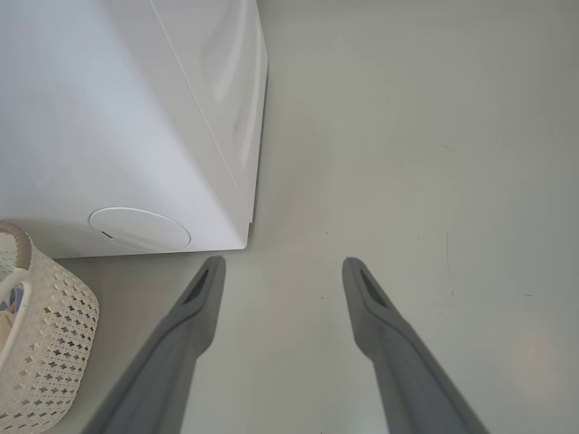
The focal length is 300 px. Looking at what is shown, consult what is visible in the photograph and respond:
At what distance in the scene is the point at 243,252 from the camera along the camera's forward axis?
1.239ft

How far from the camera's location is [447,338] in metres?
0.295

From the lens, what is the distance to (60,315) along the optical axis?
0.290 metres

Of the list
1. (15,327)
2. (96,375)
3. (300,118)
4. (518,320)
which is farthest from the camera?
(300,118)

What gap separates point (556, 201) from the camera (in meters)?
0.348

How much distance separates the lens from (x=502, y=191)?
365 mm

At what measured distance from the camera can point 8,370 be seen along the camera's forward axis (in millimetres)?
226

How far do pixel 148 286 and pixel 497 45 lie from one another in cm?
66.9

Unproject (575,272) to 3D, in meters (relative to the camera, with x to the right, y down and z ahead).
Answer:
(0.297, 0.057, 0.306)

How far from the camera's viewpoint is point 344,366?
0.296m

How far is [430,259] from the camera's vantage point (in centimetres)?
33.8

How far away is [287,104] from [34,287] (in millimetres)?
430

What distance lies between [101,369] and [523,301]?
1.545 feet

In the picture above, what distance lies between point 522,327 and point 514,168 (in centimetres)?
19.9

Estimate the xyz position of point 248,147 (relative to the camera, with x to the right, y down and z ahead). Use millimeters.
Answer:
(-53, -91, 380)

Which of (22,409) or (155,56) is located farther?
(22,409)

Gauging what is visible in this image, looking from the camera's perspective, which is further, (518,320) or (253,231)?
(253,231)

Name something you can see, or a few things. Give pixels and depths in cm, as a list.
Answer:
- round white cap (139,229): 31.2 cm
- basket (51,337): 27.6 cm
- washing machine (69,120): 18.2 cm
